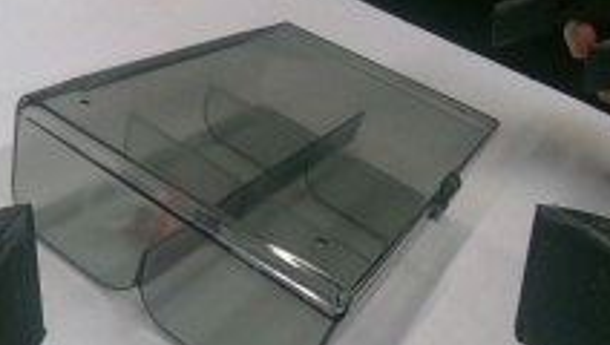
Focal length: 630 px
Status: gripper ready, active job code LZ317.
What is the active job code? LZ317
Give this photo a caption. Smoky clear plastic case on a white surface
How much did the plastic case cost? I can't tell its price from the photo.
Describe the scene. A see-through, smoky grey plastic case with curved compartments and a flat lid sits on a white surface. Dark gripper fingers show at the lower left and right edges. The top right corner is dark, with a blurry skin-toned shape in it.
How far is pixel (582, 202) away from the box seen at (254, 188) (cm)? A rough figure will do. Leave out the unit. 25
